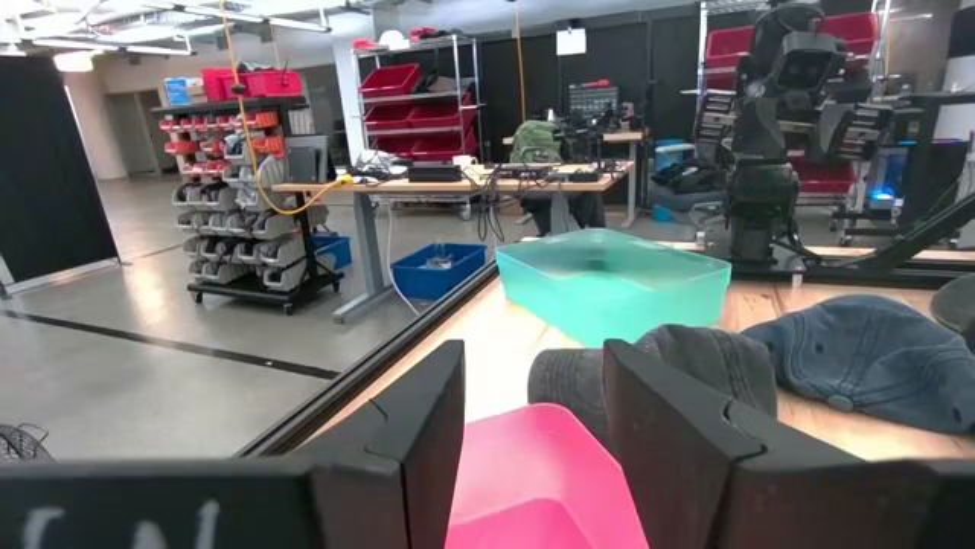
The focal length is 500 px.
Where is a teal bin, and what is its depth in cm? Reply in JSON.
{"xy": [610, 282], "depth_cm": 71.6}
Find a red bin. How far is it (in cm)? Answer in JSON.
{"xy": [541, 473], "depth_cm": 33.3}
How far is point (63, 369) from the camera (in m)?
2.553
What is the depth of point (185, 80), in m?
2.945
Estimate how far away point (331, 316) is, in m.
3.035
